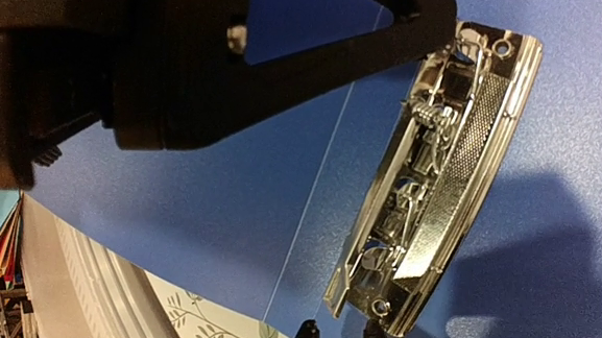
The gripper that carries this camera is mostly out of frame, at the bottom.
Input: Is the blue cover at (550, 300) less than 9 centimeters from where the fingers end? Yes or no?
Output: Yes.
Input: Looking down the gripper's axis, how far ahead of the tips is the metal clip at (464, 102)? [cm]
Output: Close to 3.1 centimeters.
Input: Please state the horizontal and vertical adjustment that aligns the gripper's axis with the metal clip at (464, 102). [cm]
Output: It's 3.6 centimeters to the right and 5.9 centimeters up.
